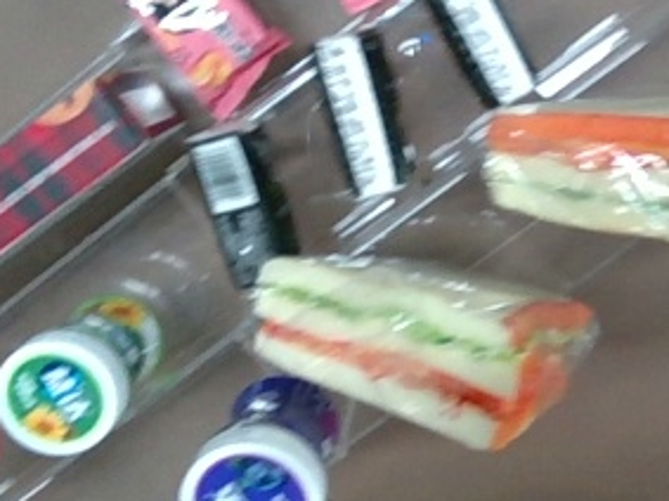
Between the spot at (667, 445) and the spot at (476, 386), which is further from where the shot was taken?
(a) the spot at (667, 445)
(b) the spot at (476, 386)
(a) the spot at (667, 445)
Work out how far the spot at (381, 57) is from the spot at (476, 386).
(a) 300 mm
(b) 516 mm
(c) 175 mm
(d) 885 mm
(c) 175 mm
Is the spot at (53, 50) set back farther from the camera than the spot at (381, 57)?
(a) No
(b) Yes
(b) Yes
